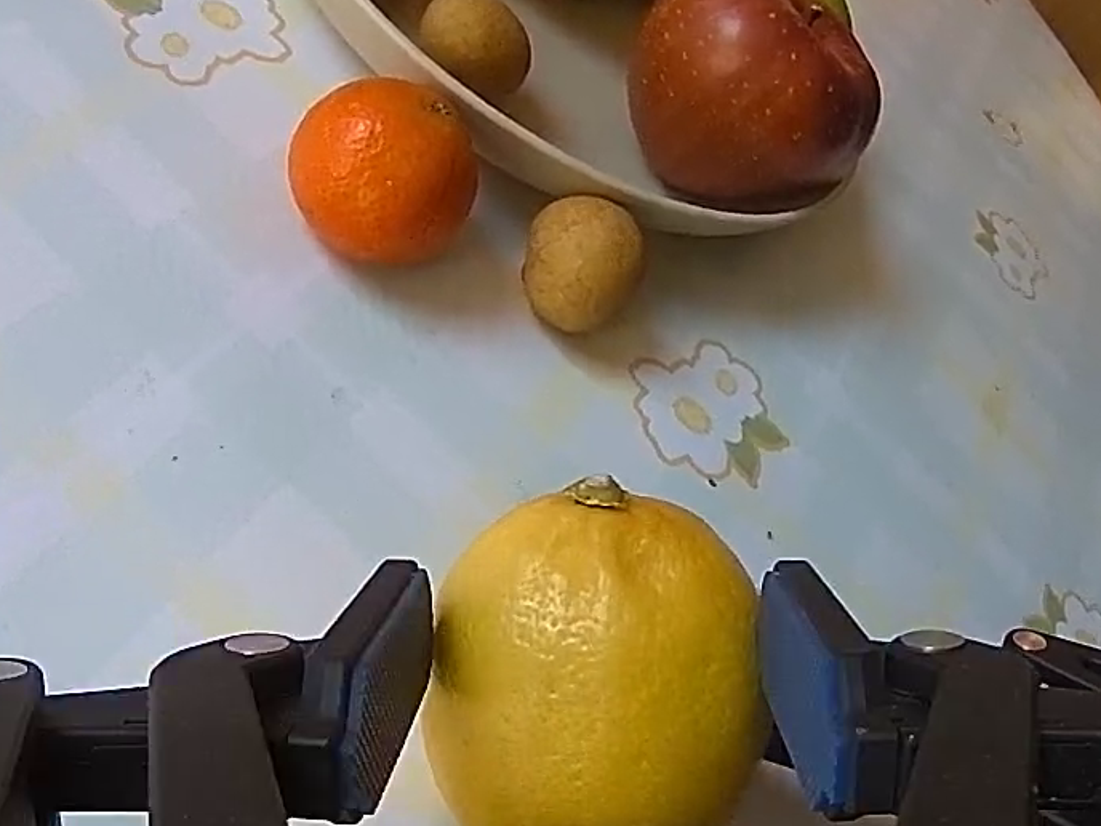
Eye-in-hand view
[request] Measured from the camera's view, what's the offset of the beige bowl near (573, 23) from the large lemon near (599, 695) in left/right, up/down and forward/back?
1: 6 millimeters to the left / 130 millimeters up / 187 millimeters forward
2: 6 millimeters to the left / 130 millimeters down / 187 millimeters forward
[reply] 1
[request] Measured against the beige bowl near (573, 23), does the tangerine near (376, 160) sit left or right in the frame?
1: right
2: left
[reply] 2
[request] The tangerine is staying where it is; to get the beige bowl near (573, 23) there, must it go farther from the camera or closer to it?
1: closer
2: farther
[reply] 1
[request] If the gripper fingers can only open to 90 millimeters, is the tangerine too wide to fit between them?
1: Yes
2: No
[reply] 2
